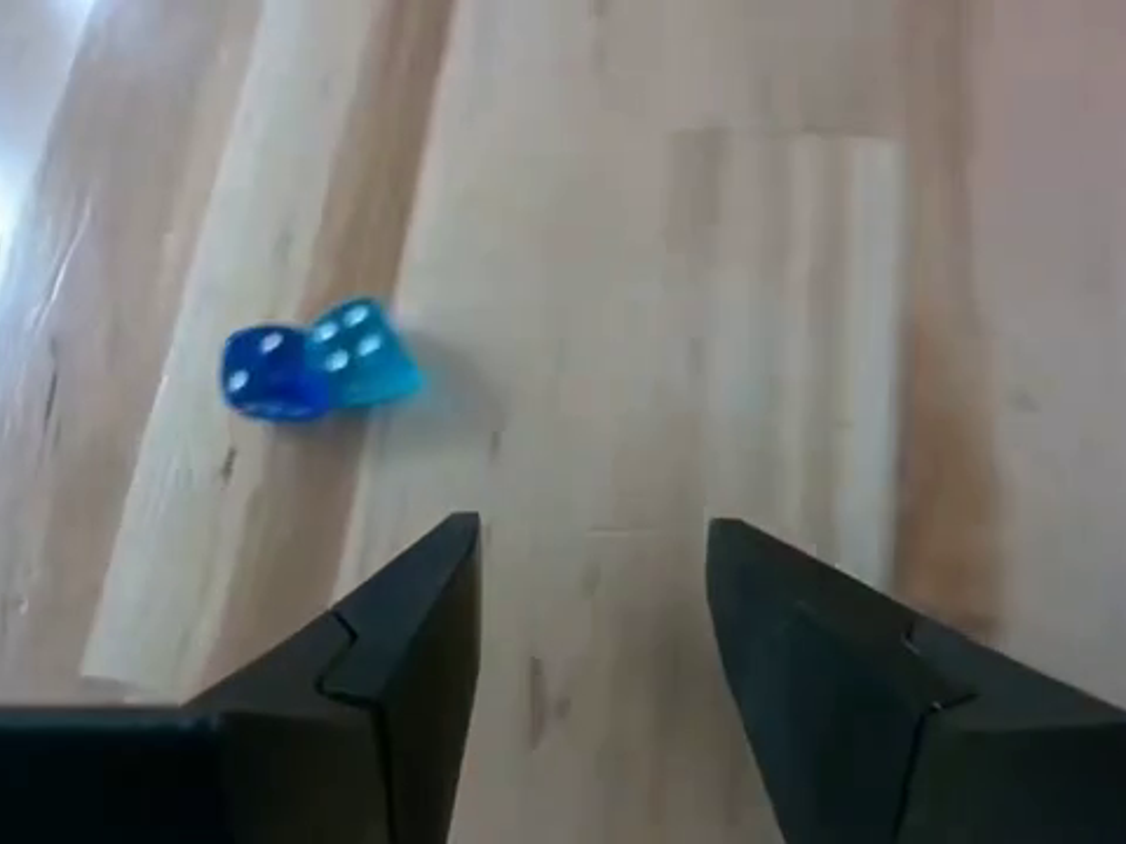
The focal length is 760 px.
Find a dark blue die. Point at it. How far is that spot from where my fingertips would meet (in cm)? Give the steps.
Where the fingertips would meet: at (591, 560), depth ≈ 11.0 cm
Dark blue die: at (273, 385), depth ≈ 12.8 cm
Ahead = object depth - fingertip depth = 12.8 - 11.0 = 1.8 cm
Right of the fingertips ≈ -5.2 cm
Down from the fingertips ≈ -2.6 cm
Straight-line distance = √(ahead² + right² + down²) = √(1.8² + (-5.2)² + (-2.6)²) = 6.1 cm
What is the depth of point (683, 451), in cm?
12.8
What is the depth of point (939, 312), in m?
0.127
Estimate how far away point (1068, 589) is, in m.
0.113
